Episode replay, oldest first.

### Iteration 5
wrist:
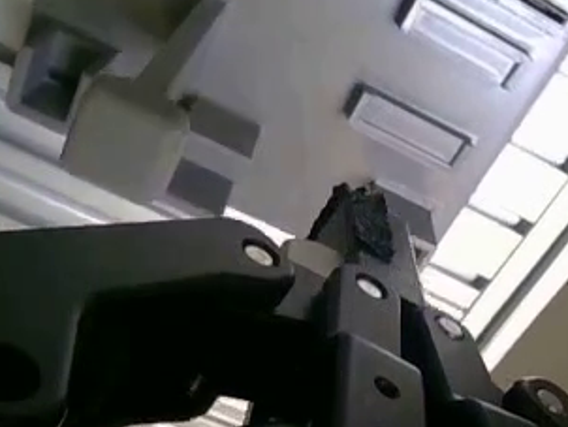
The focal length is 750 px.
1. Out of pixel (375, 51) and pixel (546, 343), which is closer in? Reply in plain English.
The closer one is pixel (375, 51).
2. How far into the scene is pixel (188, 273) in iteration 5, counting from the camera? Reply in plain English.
It's 9.7 centimetres away.

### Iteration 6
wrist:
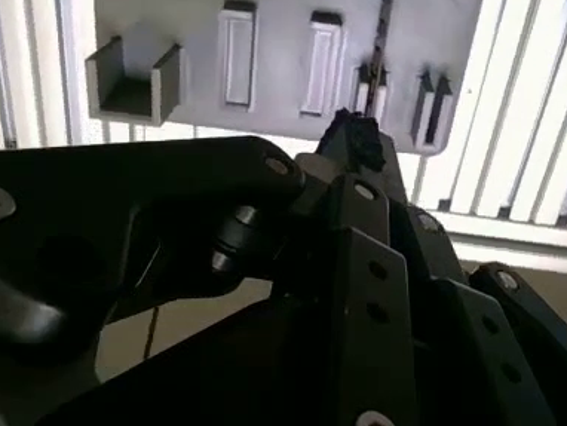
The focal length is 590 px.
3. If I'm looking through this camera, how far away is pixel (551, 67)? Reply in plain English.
Estimated at 31.7 centimetres.
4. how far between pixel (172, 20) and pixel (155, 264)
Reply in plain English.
My estimate is 25.2 centimetres.

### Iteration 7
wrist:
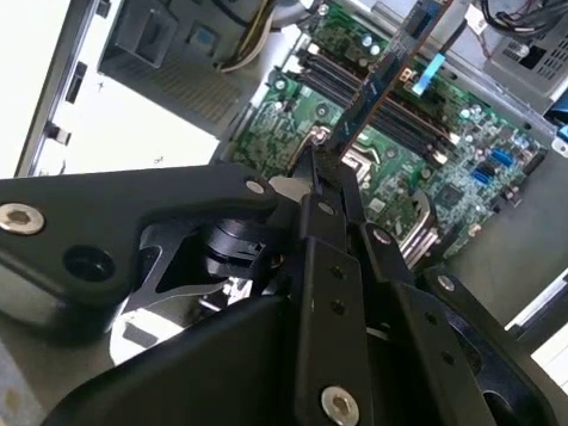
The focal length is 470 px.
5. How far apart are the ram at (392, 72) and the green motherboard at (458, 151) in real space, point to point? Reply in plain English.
Somewhere around 29.3 centimetres.
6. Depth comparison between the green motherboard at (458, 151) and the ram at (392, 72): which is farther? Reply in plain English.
Looks like the green motherboard.
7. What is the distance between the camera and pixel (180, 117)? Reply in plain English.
The depth is 28.9 centimetres.

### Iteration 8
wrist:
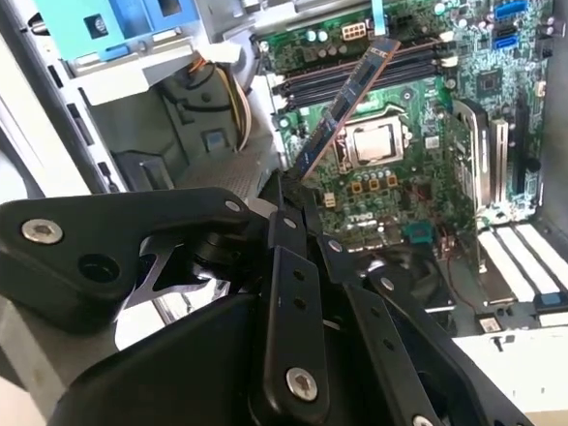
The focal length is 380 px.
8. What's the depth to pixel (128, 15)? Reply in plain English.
Close to 20.1 centimetres.
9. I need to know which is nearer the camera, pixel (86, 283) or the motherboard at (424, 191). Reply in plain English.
Pixel (86, 283) is nearer.
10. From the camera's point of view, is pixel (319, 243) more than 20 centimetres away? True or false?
False.
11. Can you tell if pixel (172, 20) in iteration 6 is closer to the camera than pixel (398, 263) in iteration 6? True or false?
False.
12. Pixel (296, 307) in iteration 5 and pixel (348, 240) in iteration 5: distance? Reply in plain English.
approx 3.6 centimetres
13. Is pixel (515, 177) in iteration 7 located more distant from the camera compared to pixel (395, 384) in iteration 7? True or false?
True.
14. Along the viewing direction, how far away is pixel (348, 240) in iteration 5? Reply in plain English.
The camera is 14.3 centimetres from pixel (348, 240) in iteration 5.
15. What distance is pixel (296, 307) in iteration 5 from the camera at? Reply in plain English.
11.1 centimetres from the camera.
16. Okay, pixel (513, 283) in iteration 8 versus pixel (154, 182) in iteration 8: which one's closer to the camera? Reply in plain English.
That's pixel (154, 182) in iteration 8.
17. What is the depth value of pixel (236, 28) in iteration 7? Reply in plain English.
Somewhere near 40.3 centimetres.
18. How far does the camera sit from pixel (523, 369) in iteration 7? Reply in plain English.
The camera is 9.2 centimetres from pixel (523, 369) in iteration 7.
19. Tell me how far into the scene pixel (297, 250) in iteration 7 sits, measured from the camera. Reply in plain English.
About 9.9 centimetres.
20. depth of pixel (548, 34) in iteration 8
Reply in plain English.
31.8 centimetres.
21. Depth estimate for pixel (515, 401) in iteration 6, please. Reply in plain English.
Approximately 7.5 centimetres.
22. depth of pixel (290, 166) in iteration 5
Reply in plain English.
Close to 36.1 centimetres.
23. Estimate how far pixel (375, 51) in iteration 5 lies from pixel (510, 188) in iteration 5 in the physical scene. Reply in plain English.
They're about 9.9 centimetres apart.
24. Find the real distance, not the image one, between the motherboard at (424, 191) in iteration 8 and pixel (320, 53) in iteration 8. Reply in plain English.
It comes to 17.9 centimetres.
